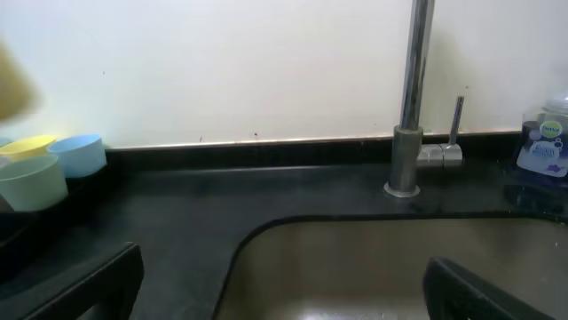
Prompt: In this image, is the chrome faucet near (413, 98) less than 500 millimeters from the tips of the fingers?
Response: Yes

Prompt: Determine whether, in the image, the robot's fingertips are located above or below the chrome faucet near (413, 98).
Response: Below

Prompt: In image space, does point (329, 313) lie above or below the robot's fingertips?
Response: Below

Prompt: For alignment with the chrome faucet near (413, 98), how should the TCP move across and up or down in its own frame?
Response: 161 millimeters right; 27 millimeters down

